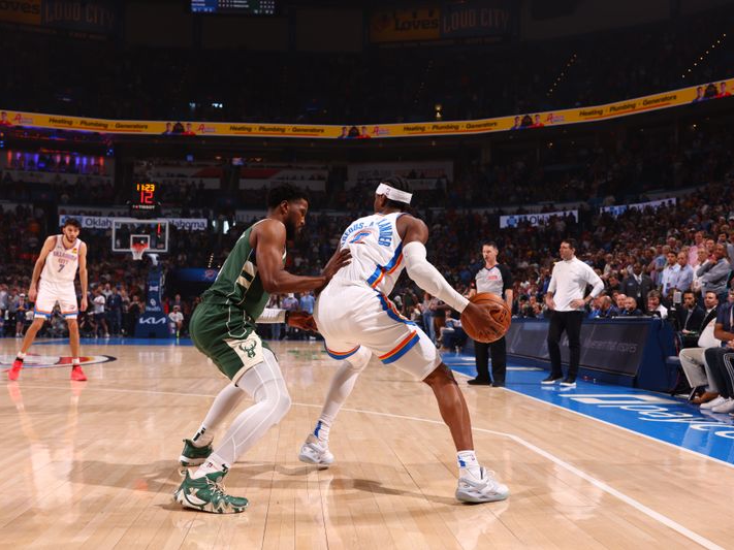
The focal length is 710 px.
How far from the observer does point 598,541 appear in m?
3.11

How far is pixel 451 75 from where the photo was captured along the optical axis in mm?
37374

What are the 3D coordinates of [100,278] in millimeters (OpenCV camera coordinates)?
(-10898, 127, 28803)

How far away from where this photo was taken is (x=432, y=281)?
3.90 meters

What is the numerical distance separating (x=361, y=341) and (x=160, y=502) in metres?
1.38

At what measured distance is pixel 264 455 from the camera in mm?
4960

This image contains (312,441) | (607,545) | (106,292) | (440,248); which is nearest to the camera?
(607,545)

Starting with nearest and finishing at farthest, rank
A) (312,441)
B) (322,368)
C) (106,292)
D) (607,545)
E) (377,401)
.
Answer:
(607,545) < (312,441) < (377,401) < (322,368) < (106,292)

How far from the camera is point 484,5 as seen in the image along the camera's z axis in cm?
3607

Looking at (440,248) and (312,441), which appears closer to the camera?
(312,441)

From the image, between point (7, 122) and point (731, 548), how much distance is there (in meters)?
34.9

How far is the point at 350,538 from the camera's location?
3125mm

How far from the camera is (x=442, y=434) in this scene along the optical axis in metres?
5.89

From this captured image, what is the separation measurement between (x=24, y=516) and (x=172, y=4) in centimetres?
3896

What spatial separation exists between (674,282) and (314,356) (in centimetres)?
748

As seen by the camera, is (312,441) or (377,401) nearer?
(312,441)

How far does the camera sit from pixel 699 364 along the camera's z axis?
7861 millimetres

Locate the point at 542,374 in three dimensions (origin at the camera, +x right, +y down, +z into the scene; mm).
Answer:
(3013, 1702, 12137)

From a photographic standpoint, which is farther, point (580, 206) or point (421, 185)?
point (421, 185)

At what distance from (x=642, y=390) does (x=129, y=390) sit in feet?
21.7

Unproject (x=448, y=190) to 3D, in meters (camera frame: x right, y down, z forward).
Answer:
(4.02, -4.17, 34.81)

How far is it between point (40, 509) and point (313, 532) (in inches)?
55.3

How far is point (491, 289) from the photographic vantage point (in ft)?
31.2
